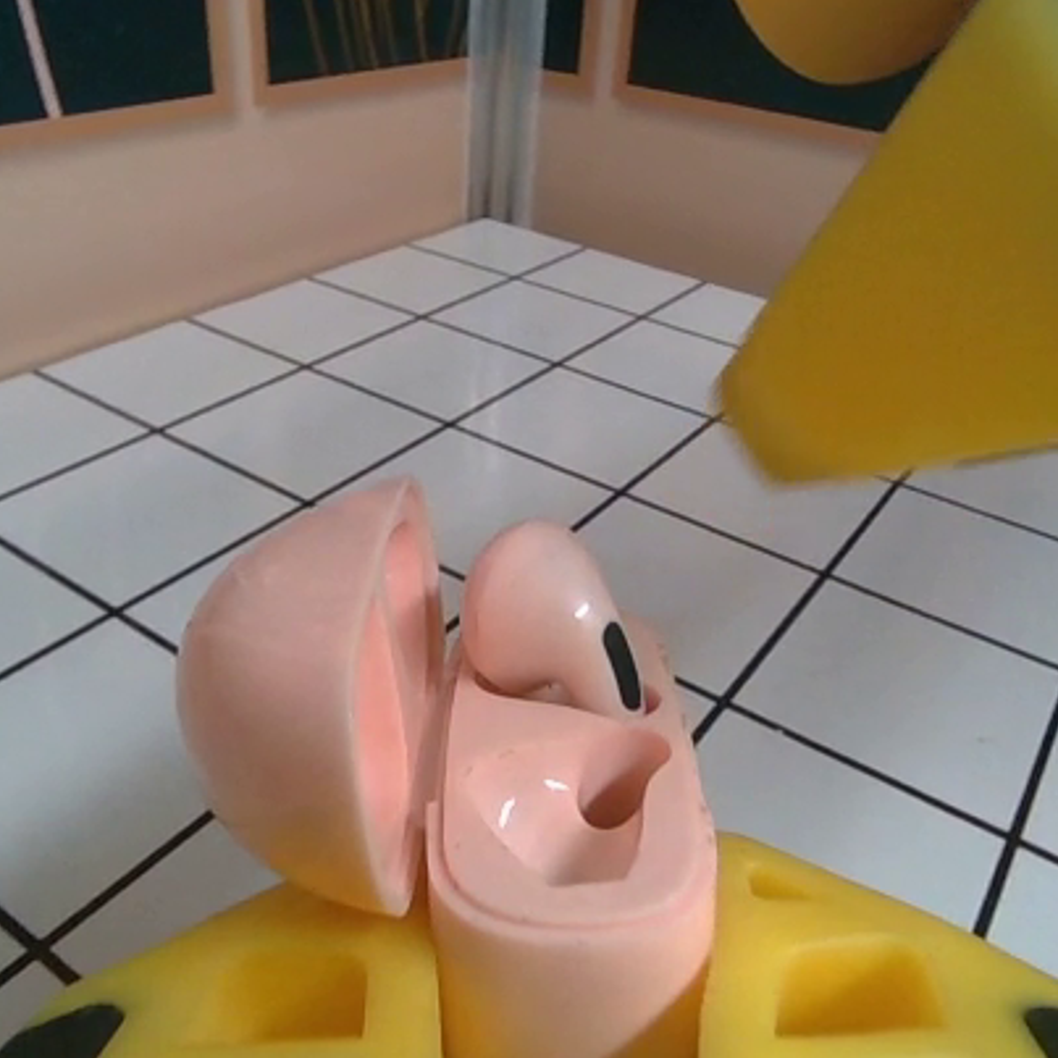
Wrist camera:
* **the pale-pink earbud span across:** 13 mm
* **distance between the pale-pink earbud seen at x=539, y=618 and the lid seen at x=313, y=649:** 24 mm
